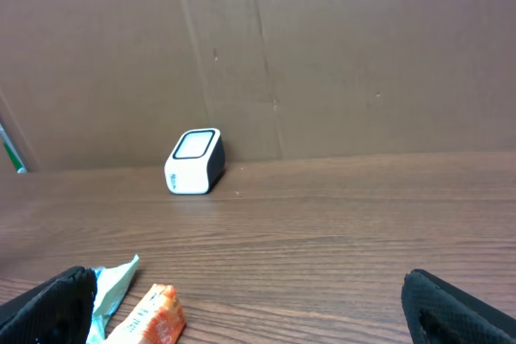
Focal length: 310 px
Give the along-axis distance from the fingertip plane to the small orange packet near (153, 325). ~11.5 centimetres.
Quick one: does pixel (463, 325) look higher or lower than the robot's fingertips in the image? Lower.
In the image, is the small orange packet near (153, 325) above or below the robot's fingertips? Below.
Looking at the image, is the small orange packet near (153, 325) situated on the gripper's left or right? Left.
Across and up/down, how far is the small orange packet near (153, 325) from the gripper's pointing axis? Left 8.9 centimetres / down 16.1 centimetres.
